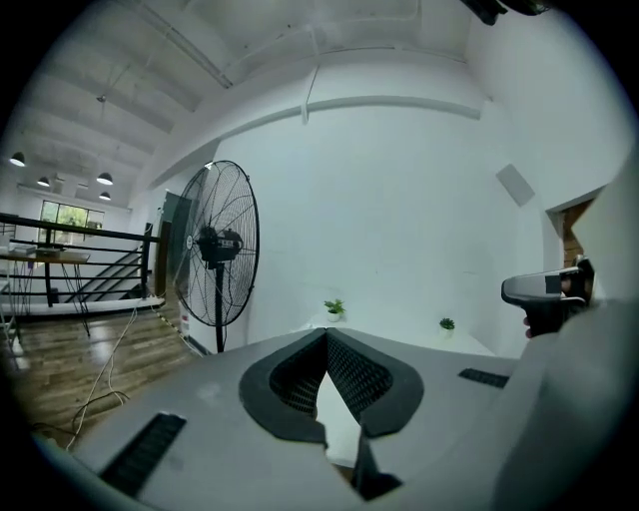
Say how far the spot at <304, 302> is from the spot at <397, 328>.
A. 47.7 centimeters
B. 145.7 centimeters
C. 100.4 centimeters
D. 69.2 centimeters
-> A.
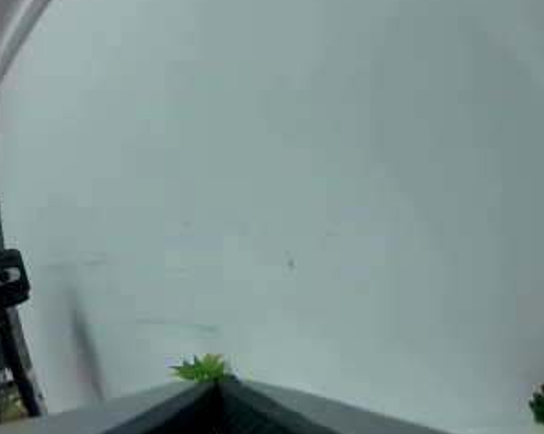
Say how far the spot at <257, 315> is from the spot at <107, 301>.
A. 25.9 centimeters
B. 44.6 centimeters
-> B.
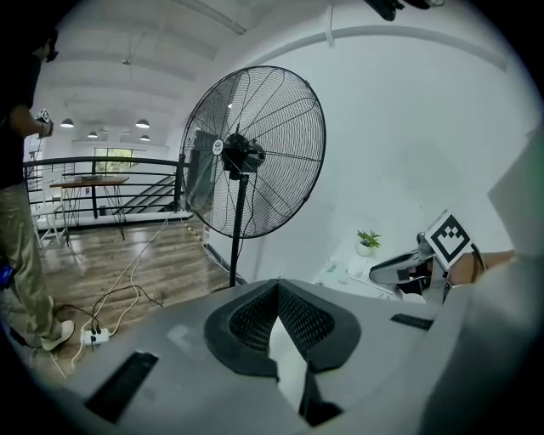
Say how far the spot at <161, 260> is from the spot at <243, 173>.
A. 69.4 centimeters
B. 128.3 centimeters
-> B.
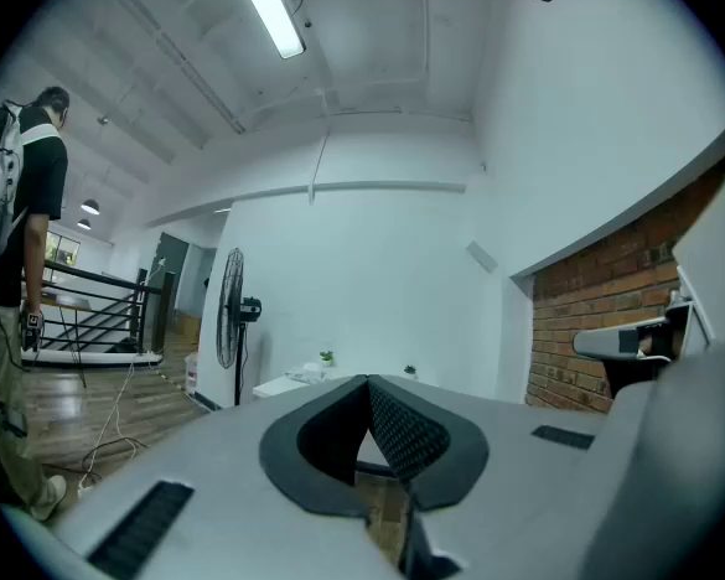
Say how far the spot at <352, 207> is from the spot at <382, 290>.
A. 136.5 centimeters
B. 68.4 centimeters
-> B.
